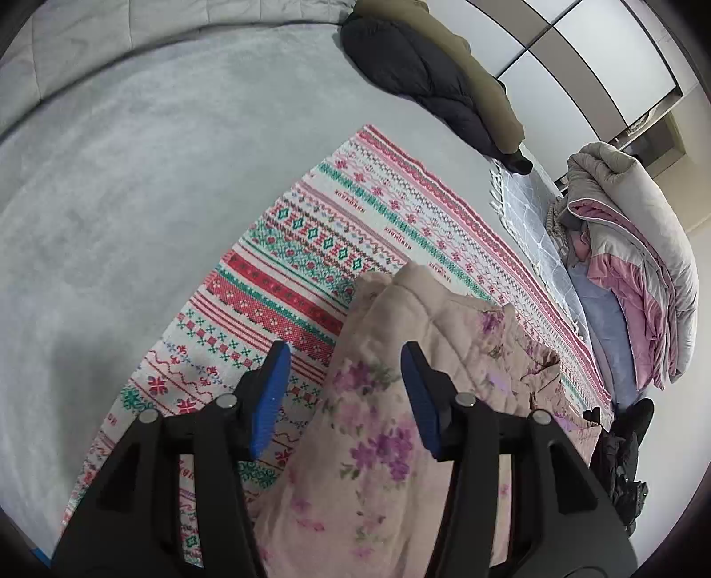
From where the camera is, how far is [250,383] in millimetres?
86

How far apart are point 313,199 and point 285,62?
0.32 meters

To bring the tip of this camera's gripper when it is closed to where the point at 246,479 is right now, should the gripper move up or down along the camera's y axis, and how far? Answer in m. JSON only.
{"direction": "down", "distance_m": 0.110}

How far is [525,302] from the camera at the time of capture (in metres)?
0.42

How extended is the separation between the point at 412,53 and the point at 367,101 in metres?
0.21

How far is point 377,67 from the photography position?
0.46 metres

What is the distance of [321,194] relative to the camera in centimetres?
27.8

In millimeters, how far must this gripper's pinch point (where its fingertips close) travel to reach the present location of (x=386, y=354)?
53

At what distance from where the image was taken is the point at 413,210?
34.8cm

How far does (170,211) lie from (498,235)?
50.8cm

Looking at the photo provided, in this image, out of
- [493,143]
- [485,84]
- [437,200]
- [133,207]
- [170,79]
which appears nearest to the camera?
[133,207]

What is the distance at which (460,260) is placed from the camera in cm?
36.0

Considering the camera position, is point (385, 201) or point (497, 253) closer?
point (385, 201)

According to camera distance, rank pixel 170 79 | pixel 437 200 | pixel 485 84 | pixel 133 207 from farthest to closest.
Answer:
pixel 485 84
pixel 437 200
pixel 170 79
pixel 133 207

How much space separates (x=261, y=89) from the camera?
302mm

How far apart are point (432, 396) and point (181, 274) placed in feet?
0.63

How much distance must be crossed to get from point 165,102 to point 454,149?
541 mm

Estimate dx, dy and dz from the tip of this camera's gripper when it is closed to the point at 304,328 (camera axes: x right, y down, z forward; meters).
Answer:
(-0.032, 0.003, 0.091)

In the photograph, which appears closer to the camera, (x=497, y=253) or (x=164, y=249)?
(x=164, y=249)

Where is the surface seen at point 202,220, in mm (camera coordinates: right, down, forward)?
(-121, -53, 209)

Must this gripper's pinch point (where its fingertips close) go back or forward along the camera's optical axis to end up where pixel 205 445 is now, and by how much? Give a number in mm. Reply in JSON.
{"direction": "back", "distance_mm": 75}

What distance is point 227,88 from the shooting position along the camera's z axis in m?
0.27

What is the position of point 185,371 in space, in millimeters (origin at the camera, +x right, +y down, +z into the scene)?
(-113, 63, 164)

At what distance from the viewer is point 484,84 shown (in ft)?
1.57

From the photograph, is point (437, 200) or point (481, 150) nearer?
point (437, 200)

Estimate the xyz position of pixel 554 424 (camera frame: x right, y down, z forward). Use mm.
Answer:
(65, 44, 57)

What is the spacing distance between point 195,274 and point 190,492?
16.8 centimetres
